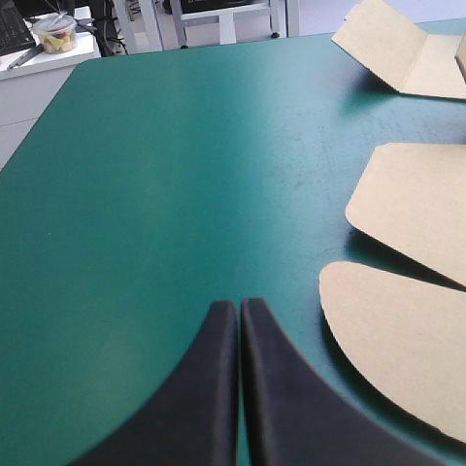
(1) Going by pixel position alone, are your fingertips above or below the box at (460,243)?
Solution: Below
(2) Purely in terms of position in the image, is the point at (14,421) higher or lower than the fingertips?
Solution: Lower
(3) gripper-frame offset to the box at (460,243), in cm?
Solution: Right: 17cm, down: 8cm, forward: 23cm
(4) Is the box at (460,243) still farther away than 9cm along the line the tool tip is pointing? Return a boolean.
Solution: True
